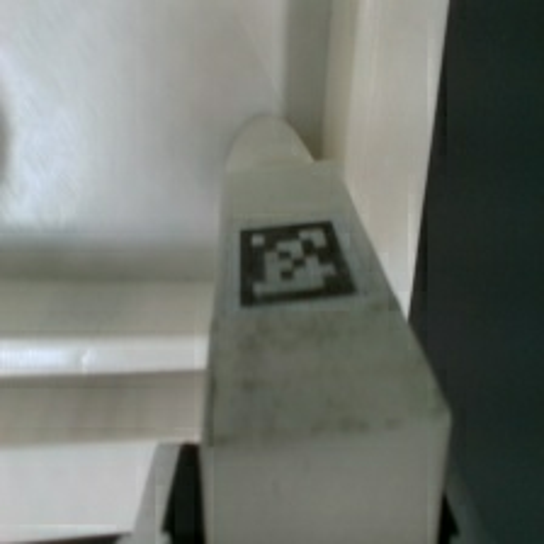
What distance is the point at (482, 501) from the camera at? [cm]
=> About 18.8 cm.
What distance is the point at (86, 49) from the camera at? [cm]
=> About 12.1 cm.
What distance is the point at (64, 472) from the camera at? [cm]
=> About 12.4 cm.
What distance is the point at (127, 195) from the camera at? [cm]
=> About 13.1 cm.
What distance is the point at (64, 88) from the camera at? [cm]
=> About 12.2 cm.
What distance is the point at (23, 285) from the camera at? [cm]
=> About 12.9 cm.
